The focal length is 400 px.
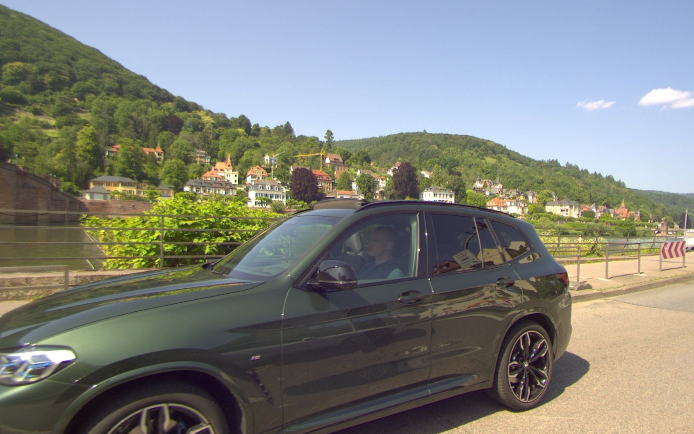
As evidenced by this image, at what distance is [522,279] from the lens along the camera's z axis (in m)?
3.36

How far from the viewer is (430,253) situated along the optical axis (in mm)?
2899

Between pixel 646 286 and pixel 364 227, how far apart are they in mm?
9919

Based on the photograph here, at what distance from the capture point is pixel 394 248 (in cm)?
332

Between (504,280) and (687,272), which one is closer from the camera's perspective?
(504,280)

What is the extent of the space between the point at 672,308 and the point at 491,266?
626cm

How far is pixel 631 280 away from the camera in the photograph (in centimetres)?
996

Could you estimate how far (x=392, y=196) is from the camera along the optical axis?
3.41 metres

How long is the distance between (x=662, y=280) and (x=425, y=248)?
10554 mm

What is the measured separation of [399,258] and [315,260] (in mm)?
1071

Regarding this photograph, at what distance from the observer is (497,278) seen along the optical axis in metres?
3.30

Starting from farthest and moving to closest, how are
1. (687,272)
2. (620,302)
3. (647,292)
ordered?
1. (687,272)
2. (647,292)
3. (620,302)

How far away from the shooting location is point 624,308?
718 centimetres

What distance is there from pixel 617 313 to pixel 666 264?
26.3ft

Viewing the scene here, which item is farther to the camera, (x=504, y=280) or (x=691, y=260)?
(x=691, y=260)

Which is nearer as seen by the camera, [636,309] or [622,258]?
[636,309]

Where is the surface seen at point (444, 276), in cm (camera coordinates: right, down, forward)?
(71, 42, 294)

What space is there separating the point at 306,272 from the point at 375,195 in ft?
3.52

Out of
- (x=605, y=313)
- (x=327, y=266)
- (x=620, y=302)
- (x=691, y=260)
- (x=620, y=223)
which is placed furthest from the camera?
(x=620, y=223)

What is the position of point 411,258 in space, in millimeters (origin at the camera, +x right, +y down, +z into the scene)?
(546, 332, 3389)

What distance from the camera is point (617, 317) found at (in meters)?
6.42

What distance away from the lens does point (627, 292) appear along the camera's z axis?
8913 mm

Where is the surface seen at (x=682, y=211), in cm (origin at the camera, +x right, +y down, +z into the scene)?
(1755, -27, 2106)
